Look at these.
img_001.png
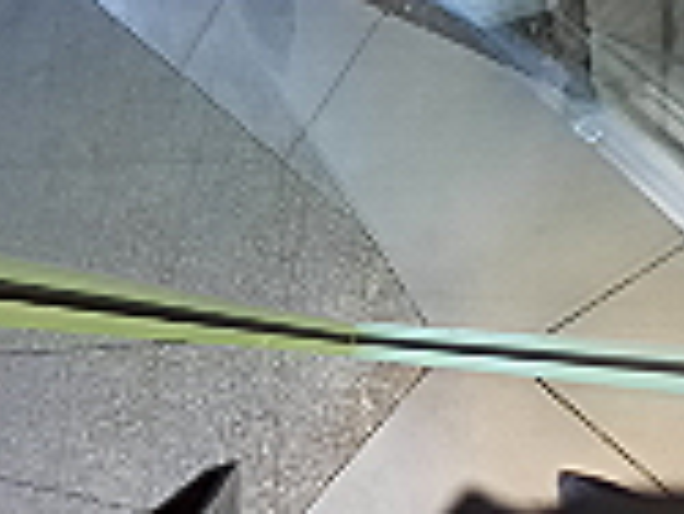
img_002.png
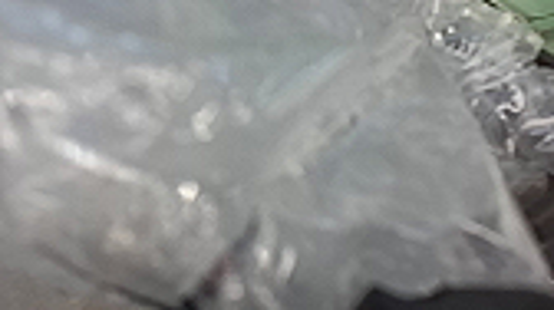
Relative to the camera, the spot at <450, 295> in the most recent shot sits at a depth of 0.08 meters.
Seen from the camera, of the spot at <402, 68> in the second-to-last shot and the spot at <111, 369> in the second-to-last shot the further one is the spot at <111, 369> in the second-to-last shot.
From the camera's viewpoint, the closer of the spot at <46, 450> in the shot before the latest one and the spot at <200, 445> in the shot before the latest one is the spot at <200, 445> in the shot before the latest one.
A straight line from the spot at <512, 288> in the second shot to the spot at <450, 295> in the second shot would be 0.02 meters long.
